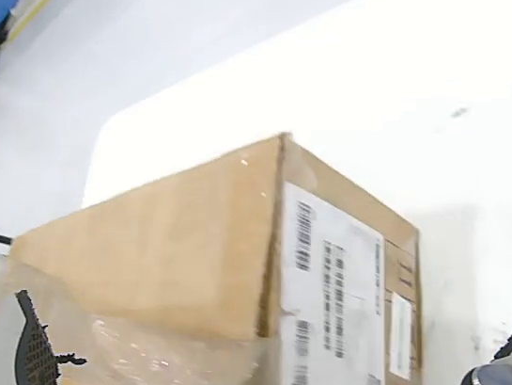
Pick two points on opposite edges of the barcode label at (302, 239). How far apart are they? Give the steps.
Actual size ≈ 3.2 cm
Edges: (302, 270), (304, 202)
Size in the image = √((304 − 302)² + (270 − 202)²) = 68 px
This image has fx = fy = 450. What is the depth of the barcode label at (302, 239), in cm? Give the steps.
Distance = focal length × actual size ÷ size in the image = 450 × 3.2 ÷ 68 = 21.2 cm
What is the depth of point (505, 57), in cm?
30.8
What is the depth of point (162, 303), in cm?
23.7
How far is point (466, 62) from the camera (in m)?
0.329
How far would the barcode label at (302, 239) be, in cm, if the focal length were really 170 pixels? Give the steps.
Distance = focal length × actual size ÷ size in the image = 170 × 3.2 ÷ 68 = 8.0 cm
